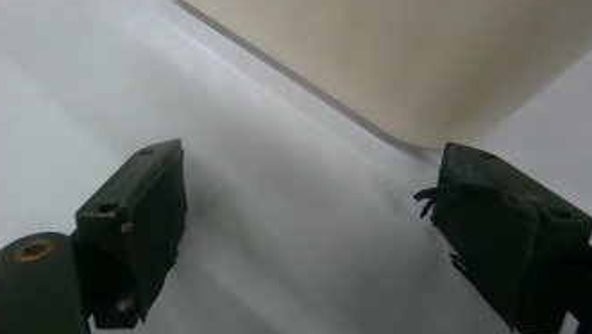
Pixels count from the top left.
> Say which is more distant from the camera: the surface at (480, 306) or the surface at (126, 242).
Probably the surface at (480, 306).
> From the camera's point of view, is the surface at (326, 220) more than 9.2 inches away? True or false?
false
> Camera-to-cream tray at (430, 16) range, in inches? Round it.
Roughly 3 inches from the viewpoint.
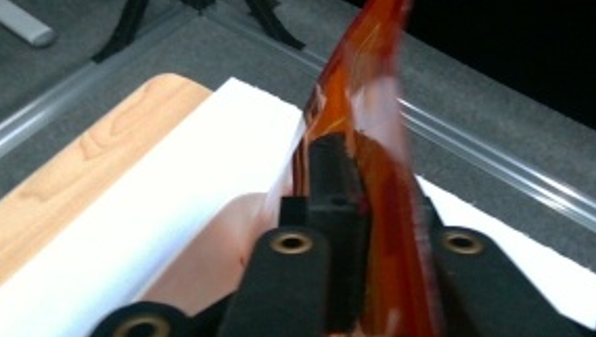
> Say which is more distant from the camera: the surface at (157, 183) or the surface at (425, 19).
Probably the surface at (425, 19).
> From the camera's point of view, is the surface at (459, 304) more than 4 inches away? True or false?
false
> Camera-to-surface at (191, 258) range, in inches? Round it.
Roughly 12 inches from the viewpoint.
